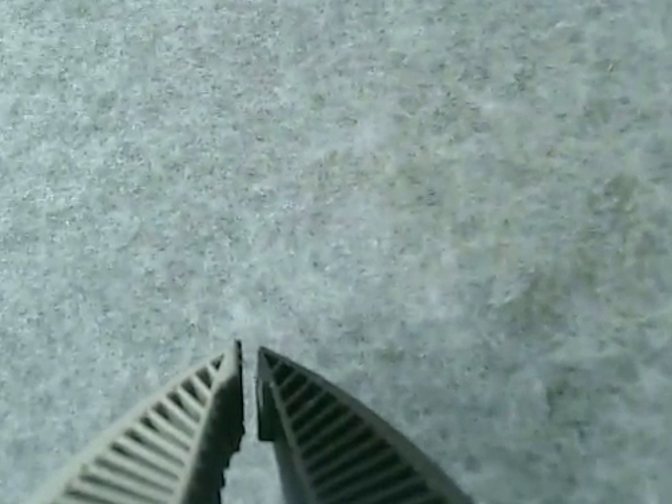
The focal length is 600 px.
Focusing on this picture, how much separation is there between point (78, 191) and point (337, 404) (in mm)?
143

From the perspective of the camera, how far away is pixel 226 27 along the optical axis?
229mm

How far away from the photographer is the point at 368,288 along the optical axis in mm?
188

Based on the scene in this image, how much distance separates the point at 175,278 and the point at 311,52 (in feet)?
0.317

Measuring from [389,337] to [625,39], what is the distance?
0.134 meters

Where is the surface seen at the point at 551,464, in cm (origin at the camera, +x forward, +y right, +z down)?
(16.7, 5.8, 5.8)

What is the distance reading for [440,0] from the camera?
0.227m

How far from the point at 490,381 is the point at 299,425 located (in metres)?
0.088

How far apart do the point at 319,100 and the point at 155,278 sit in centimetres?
8.4

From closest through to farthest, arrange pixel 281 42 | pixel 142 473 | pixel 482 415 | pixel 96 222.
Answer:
1. pixel 142 473
2. pixel 482 415
3. pixel 96 222
4. pixel 281 42

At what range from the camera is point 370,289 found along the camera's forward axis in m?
0.188

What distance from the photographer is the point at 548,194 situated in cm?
19.6

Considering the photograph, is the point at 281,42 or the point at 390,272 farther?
the point at 281,42

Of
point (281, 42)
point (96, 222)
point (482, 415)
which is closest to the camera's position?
point (482, 415)

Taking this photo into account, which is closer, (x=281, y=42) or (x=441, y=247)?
(x=441, y=247)

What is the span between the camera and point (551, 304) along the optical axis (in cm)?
18.3

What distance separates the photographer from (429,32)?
22.2 cm

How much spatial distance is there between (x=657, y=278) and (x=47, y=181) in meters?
0.202

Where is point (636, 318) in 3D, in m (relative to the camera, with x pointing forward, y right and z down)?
(0.180, 0.087, 0.019)

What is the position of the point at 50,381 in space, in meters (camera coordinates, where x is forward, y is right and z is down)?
(0.184, -0.089, 0.040)

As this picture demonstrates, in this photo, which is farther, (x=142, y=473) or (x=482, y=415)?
(x=482, y=415)

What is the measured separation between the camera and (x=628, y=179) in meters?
0.197

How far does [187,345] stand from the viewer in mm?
185
